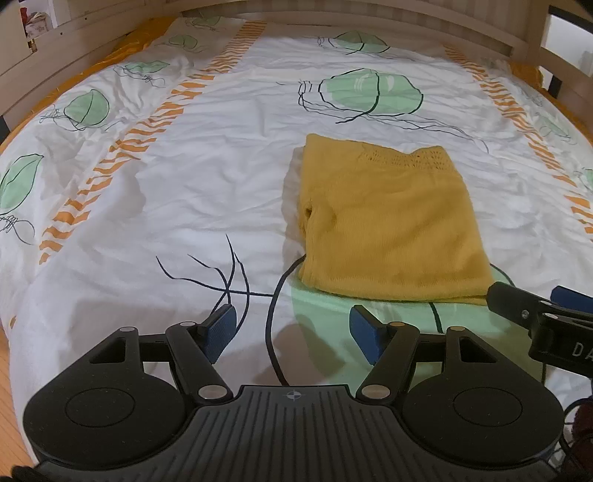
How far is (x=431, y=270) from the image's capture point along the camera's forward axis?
217 mm

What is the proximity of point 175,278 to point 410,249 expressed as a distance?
0.203 m

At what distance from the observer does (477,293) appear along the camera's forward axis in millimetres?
196

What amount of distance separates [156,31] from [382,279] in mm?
1206

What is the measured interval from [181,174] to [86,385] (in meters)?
0.327

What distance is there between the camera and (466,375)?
2.38 inches

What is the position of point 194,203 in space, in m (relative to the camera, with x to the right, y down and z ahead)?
(-0.110, -0.050, 0.292)

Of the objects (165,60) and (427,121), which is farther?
(165,60)

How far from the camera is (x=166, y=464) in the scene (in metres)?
0.035

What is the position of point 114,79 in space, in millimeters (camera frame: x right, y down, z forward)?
(-454, -426, 488)

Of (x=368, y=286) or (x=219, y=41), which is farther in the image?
(x=219, y=41)

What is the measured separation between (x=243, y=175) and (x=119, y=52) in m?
0.863

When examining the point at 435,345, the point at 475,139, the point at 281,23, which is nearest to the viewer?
the point at 435,345

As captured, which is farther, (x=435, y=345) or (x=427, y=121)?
(x=427, y=121)

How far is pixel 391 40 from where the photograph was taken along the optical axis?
79.6 cm

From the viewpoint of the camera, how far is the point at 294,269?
0.763ft

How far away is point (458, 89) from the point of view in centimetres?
54.7

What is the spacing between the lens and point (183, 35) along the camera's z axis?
28.82 inches

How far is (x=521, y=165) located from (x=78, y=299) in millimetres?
643

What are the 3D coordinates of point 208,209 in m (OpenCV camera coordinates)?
(-0.091, -0.042, 0.287)

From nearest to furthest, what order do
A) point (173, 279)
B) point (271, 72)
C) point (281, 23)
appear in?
point (173, 279) < point (271, 72) < point (281, 23)

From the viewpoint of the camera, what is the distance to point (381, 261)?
8.99 inches

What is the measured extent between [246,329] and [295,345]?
3.7 centimetres
